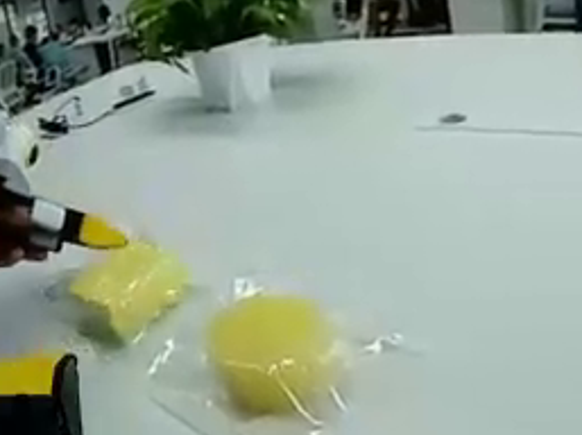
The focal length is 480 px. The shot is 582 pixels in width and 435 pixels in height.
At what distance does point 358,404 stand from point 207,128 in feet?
2.155

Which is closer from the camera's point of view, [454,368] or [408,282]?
[454,368]

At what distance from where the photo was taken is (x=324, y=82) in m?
0.935

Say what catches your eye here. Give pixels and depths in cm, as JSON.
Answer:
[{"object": "round block", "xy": [268, 354], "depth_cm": 27.4}, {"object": "potted plant", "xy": [220, 10], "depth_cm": 76.8}, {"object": "flatter square block", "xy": [125, 288], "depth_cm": 37.3}]

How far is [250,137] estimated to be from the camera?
74.2 cm

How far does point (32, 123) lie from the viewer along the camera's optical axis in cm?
137.8

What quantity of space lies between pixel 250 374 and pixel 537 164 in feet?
1.236

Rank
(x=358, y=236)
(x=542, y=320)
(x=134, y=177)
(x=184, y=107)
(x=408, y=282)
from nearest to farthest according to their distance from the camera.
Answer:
(x=542, y=320) → (x=408, y=282) → (x=358, y=236) → (x=134, y=177) → (x=184, y=107)

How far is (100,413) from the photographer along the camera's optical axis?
30.7 centimetres

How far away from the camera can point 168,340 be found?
36.6 cm

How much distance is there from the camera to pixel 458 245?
38.4cm

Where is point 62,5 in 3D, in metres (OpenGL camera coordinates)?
(-3.406, 2.857, -5.822)

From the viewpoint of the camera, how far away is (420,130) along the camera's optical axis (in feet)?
2.029

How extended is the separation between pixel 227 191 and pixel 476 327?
0.367m

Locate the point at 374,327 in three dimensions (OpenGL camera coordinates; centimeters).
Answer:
(5.7, -7.8, -32.8)

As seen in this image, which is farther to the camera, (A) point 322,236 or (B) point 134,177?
(B) point 134,177

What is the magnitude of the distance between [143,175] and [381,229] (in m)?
0.414

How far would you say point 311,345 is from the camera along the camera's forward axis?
278 millimetres
